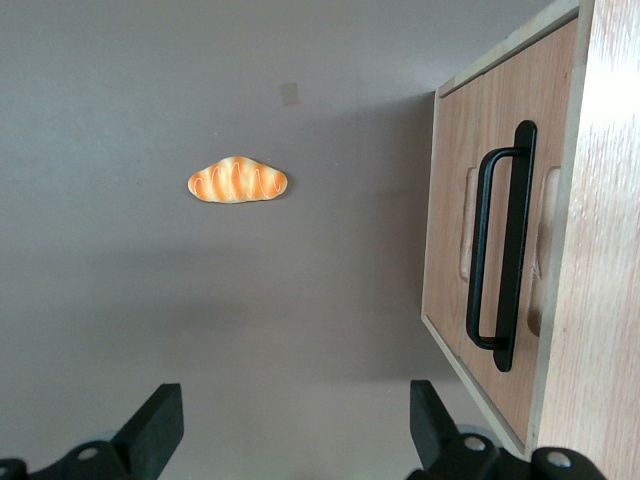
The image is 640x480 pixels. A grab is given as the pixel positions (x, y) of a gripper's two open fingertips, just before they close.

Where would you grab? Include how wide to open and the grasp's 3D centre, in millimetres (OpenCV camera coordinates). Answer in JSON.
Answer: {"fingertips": [[238, 150], [241, 209]], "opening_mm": 83, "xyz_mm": [-119, -94, 555]}

